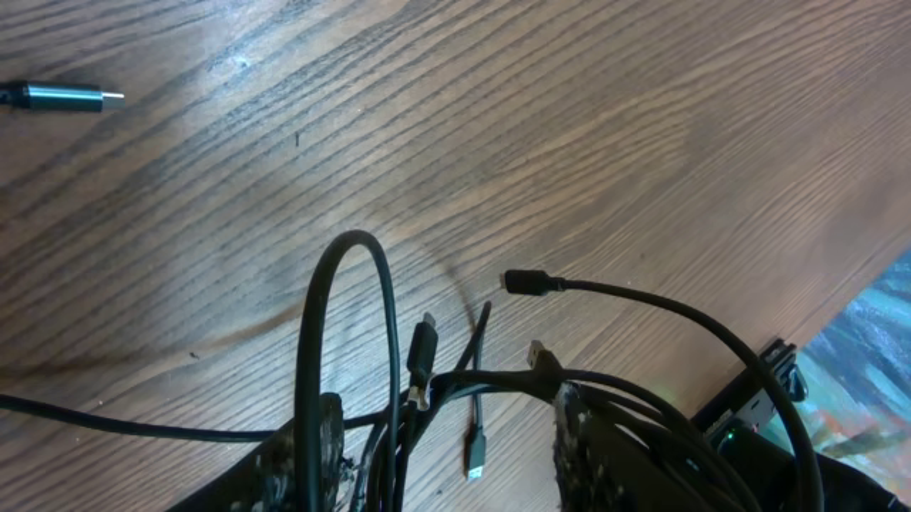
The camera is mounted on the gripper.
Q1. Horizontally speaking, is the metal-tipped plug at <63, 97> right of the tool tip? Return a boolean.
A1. False

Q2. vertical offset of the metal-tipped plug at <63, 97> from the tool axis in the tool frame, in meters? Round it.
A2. 0.05 m up

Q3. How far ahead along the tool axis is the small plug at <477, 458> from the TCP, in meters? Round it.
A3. 0.17 m

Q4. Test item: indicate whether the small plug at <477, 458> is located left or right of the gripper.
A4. Right

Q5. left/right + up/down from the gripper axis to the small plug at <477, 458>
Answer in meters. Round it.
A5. 0.02 m right, 0.21 m down

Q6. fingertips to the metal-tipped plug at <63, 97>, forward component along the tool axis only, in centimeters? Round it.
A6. 10 cm

